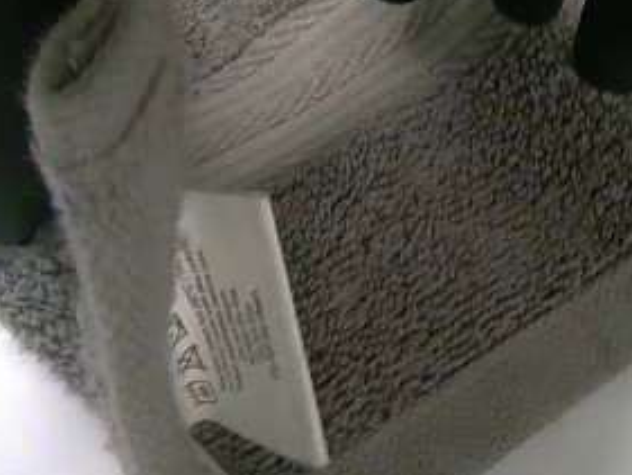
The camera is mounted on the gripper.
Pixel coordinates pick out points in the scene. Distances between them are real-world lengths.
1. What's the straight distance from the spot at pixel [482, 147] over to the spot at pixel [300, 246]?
Approx. 46mm.
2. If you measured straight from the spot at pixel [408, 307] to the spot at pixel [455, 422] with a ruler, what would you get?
Approx. 23mm.
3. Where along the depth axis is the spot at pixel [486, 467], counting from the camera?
Approx. 164mm.
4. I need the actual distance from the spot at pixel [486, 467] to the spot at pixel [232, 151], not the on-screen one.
Approx. 81mm.
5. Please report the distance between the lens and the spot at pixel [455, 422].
Approx. 162mm.
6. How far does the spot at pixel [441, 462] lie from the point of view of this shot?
Approx. 163mm.
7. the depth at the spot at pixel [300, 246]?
Approx. 174mm.
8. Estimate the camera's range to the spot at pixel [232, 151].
Approx. 186mm.
